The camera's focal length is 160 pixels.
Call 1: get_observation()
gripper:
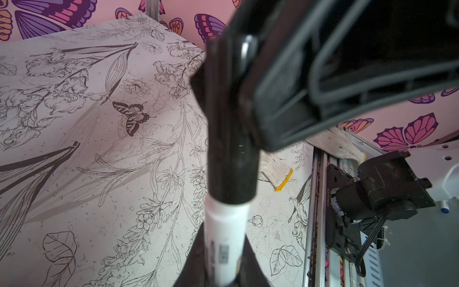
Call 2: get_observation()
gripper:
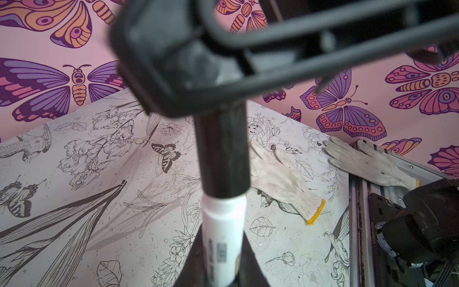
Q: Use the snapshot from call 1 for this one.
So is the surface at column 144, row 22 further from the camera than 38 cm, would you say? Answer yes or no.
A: Yes.
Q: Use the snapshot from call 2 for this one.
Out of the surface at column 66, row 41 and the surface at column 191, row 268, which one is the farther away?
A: The surface at column 66, row 41.
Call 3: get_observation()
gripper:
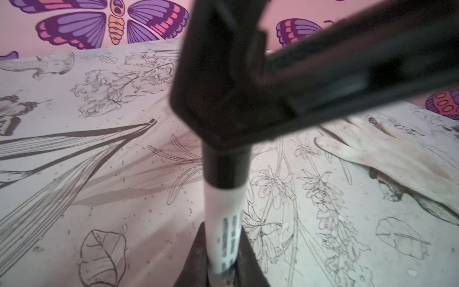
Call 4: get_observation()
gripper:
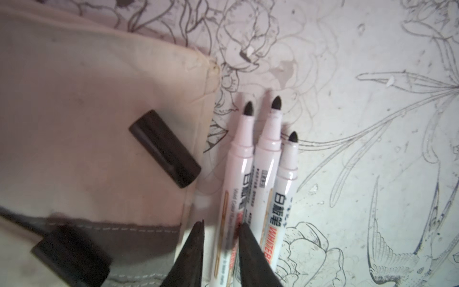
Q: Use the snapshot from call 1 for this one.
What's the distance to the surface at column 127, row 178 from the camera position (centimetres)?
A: Approx. 26.5 cm.
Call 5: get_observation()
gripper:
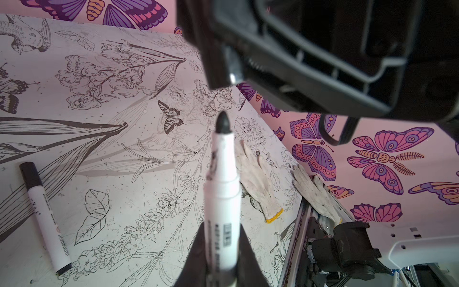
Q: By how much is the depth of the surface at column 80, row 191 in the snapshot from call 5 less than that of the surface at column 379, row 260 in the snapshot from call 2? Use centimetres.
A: 5.6 cm.
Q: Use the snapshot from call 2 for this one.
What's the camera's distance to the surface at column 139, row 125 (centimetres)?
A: Approx. 44.1 cm.
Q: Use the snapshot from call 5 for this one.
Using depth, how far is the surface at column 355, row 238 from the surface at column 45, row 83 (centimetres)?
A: Approx. 64.5 cm.
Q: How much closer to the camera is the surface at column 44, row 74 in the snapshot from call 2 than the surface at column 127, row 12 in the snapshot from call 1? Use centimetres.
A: 16.5 cm.
